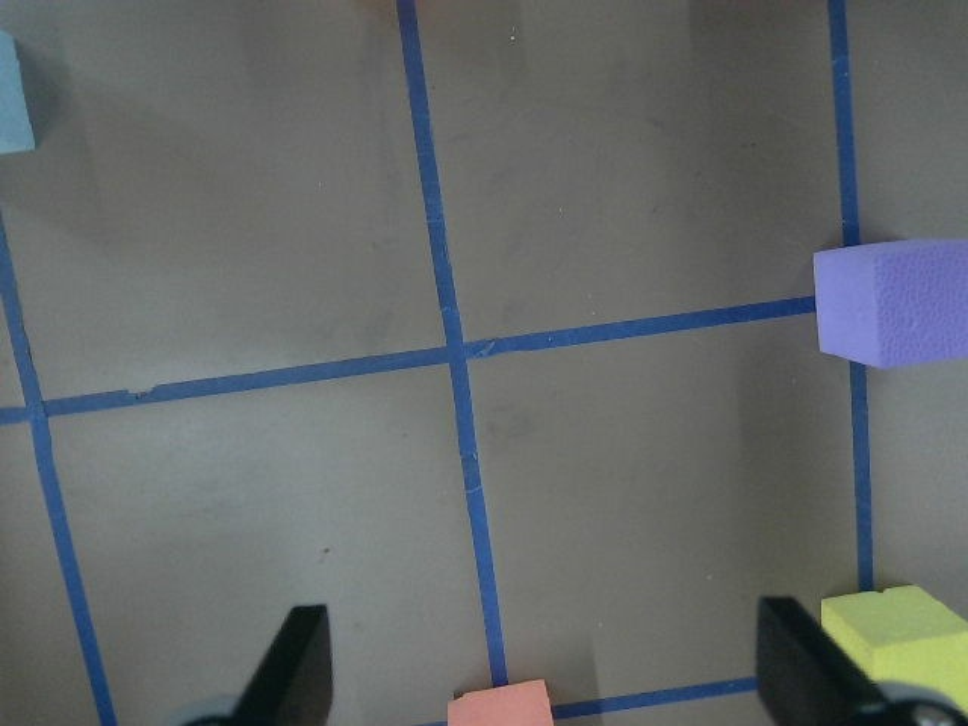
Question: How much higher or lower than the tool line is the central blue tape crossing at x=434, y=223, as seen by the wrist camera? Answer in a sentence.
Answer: From the hand camera's perspective, the central blue tape crossing at x=434, y=223 is offset from the gripper centerline by 0.110 m up.

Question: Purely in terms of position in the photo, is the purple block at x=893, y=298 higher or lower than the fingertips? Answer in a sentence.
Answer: In the photo, the purple block at x=893, y=298 appears higher than the fingertips.

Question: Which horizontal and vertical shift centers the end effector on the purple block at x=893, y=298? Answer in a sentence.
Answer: For a straight-on approach to the purple block at x=893, y=298, shift the end effector 0.190 m right and 0.068 m up.

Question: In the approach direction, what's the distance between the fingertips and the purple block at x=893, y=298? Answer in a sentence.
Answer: The forward distance from the fingertips along the gripper's pointing direction to the purple block at x=893, y=298 is 0.199 m.

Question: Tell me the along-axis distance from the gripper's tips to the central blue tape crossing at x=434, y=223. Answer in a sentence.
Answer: Along the gripper's pointing direction, the central blue tape crossing at x=434, y=223 lies ahead of the fingertips by 0.251 m.

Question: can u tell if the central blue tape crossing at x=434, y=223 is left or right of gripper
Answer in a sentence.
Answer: Relative to the gripper, the central blue tape crossing at x=434, y=223 is on the left.

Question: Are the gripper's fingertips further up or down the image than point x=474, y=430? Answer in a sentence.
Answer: The gripper's fingertips are further down in the image.

